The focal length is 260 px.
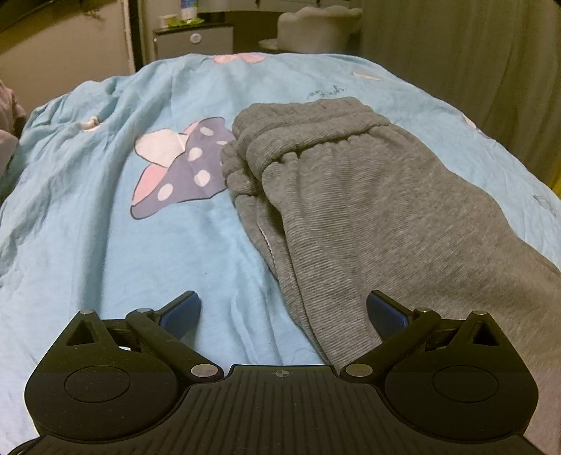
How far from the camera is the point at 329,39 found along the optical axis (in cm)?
101.3

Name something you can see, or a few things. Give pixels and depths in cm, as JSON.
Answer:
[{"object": "grey pants", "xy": [368, 196], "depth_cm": 15.4}]

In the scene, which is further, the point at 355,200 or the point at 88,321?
the point at 355,200

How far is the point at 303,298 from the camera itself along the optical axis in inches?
4.22

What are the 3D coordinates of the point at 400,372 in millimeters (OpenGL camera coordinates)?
(30, -37, -56)

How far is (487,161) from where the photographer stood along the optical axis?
0.296 meters

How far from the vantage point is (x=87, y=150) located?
7.50 inches

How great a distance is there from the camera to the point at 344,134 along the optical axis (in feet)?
0.537

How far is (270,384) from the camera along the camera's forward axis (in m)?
0.056

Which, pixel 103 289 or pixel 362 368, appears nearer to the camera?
pixel 362 368

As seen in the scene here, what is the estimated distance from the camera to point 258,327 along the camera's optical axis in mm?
124

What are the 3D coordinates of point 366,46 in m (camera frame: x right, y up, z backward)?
(0.467, 1.047, -1.146)

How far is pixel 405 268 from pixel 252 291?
0.283 feet

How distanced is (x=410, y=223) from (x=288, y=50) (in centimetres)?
129.1

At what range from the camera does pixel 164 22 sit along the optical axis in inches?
35.73

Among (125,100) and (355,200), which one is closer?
(355,200)

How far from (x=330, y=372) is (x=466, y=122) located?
1.742 feet

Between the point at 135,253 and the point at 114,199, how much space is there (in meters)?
0.060
